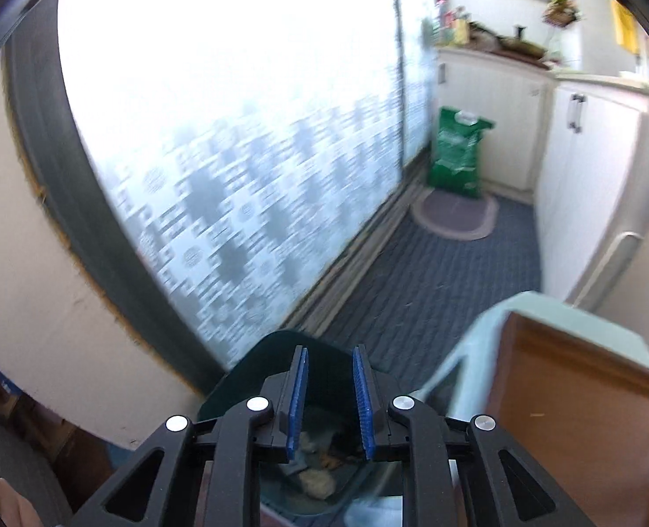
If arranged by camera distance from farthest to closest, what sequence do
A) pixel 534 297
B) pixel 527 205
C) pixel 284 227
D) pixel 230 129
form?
pixel 527 205, pixel 284 227, pixel 230 129, pixel 534 297

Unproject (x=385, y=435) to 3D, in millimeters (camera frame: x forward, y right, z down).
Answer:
(64, 17, 48)

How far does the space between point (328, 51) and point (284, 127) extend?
204 mm

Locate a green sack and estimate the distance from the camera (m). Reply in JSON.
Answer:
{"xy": [456, 150], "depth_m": 1.082}

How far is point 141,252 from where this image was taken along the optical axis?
0.257 meters

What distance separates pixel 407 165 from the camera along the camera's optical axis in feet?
3.479

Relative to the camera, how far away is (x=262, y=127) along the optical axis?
35.8 centimetres

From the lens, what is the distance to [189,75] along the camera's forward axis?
22.7cm

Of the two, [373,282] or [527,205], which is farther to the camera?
[527,205]

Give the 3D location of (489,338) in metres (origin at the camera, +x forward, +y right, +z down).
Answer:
(0.194, 0.142, 0.062)

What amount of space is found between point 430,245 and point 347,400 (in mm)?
665

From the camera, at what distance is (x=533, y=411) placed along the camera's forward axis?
12.2cm

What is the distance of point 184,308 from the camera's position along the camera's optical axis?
1.100ft

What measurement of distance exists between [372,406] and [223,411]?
0.345m

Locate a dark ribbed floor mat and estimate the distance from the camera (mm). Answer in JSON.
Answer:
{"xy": [422, 289], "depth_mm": 778}

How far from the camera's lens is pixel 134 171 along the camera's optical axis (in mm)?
221

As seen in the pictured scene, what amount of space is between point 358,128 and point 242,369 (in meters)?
0.579

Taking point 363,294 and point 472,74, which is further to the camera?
point 472,74

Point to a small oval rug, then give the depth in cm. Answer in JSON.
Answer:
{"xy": [453, 214], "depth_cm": 105.4}

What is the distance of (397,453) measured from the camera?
0.060 m
